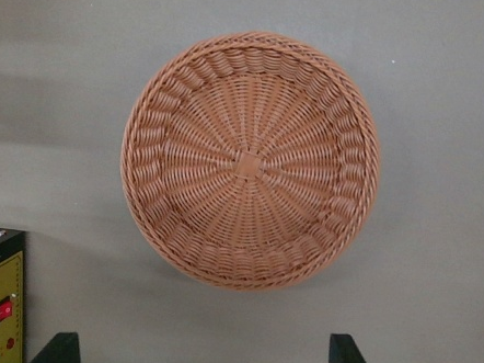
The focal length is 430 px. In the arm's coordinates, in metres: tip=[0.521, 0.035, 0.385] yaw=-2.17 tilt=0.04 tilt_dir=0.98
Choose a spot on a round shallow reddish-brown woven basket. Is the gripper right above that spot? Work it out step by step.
Round shallow reddish-brown woven basket: pixel (249, 159)
Going straight down, the gripper lands at: (238, 197)
Gap right in the image: about 0.013 m
Gap up in the image: about 0.046 m
Image right, in the arm's axes = (cos(yaw), sin(yaw)) = (cos(-2.17), sin(-2.17)) = (-0.564, -0.826)
Image up, in the arm's axes = (-sin(yaw), cos(yaw)) = (0.826, -0.564)
Move = gap right * image right + gap up * image up = 0.013 * (-0.564, -0.826) + 0.046 * (0.826, -0.564) = (0.031, -0.037) m
New position = tip + move = (0.521, 0.035) + (0.031, -0.037) = (0.552, -0.002) m
Length of the move = sqrt(0.031^2 + (-0.037)^2) = 0.048 m
Lined up (within 0.02 m)? 0.048 >= 0.02, so no
